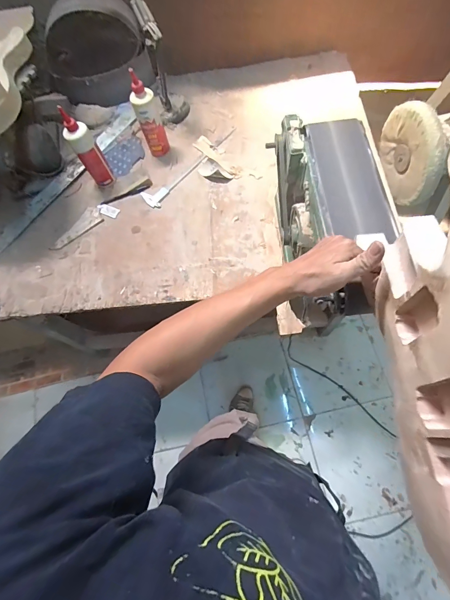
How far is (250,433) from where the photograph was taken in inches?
24.88

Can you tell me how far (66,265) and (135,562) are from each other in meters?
0.823

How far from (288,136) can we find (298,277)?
14.98 inches

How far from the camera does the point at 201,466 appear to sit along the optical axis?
444 mm

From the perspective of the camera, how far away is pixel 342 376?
132.7 cm

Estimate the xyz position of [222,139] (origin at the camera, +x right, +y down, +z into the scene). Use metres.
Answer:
(-0.006, -0.510, 0.972)

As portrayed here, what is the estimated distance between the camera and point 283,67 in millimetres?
1045

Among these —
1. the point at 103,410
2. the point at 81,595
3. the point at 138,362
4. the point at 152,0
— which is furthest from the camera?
the point at 152,0

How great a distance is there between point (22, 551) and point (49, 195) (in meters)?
1.005

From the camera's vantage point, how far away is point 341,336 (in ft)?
4.466

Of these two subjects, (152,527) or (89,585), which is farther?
(152,527)

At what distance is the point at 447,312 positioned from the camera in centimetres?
26.5

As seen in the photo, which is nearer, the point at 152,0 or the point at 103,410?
the point at 103,410

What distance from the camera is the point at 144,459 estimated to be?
9.90 inches

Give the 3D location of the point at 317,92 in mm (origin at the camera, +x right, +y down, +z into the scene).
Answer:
(295, -660, 970)

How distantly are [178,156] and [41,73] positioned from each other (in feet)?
2.095

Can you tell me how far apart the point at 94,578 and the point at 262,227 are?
78.4cm

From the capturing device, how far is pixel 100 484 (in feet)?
0.672

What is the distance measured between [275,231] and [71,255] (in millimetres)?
577

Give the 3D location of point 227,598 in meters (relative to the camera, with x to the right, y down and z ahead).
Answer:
(0.001, 0.172, 0.175)

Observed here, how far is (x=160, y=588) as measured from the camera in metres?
0.164

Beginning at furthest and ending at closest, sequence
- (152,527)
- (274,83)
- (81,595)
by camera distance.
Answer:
(274,83) → (152,527) → (81,595)

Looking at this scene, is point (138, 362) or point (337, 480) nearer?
point (138, 362)
